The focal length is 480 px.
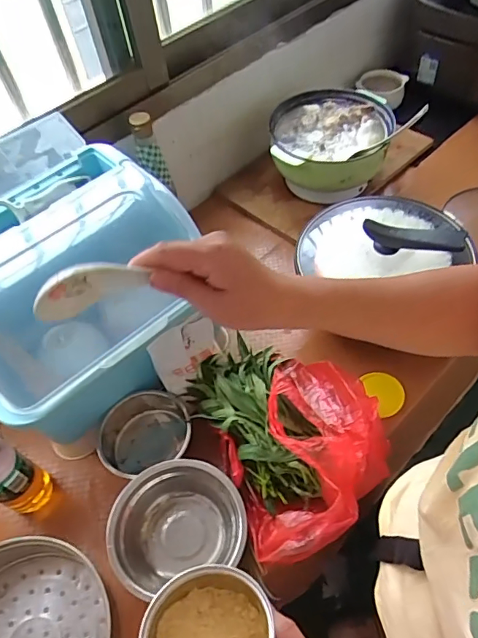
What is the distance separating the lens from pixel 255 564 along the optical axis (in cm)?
56.1

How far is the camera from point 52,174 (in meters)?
0.69

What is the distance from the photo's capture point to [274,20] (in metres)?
0.93

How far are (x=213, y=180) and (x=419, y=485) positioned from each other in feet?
2.57

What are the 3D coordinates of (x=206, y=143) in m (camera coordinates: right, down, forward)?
(-0.060, -0.334, 0.952)

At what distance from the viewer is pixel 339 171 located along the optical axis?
86.3 centimetres

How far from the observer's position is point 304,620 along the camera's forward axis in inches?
45.38

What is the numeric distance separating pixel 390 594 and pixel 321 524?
0.13m

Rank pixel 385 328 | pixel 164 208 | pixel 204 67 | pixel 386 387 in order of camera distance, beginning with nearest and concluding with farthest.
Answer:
pixel 385 328
pixel 164 208
pixel 386 387
pixel 204 67

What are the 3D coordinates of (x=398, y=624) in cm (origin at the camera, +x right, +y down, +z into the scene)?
(13.5, 25.9, 38.0)

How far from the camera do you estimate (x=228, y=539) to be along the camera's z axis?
1.949 ft

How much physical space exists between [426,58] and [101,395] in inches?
39.38

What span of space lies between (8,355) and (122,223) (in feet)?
0.72

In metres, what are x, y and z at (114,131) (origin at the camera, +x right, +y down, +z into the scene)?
(-0.198, -0.299, 0.804)

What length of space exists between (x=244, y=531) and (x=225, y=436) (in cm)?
12.4

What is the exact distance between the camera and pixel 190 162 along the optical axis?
0.97m

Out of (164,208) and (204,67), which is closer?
(164,208)

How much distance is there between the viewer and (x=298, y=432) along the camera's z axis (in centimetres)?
62.9

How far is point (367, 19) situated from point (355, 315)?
3.077ft

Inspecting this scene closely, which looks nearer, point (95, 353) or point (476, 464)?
point (476, 464)

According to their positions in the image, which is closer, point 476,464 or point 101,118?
point 476,464

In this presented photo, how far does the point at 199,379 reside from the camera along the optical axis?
671 mm

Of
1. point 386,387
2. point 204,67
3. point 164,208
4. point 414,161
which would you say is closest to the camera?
point 164,208
